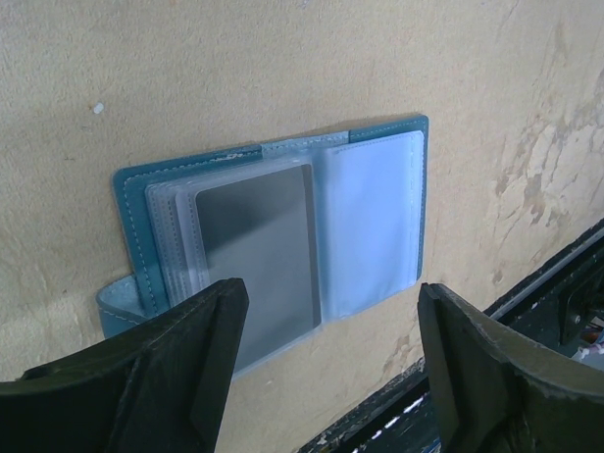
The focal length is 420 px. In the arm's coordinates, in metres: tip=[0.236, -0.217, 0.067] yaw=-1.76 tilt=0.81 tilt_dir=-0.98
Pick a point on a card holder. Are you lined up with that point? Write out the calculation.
Card holder: pixel (293, 213)
Where the gripper would land, going straight down: (272, 250)
Offset right in the picture ~ 0.011 m
Offset up in the picture ~ 0.014 m
Picture right, in the arm's axes = (cos(yaw), sin(yaw)) = (cos(-1.76), sin(-1.76)) = (-0.188, -0.982)
Picture up, in the arm's axes = (-sin(yaw), cos(yaw)) = (0.982, -0.188)
Move = offset right * picture right + offset up * picture up = 0.011 * (-0.188, -0.982) + 0.014 * (0.982, -0.188) = (0.012, -0.013) m
New position = tip + move = (0.236, -0.217) + (0.012, -0.013) = (0.248, -0.230) m
Distance to move = sqrt(0.012**2 + (-0.013)**2) = 0.018 m
Lined up (within 0.02 m)? 0.018 < 0.02, so yes
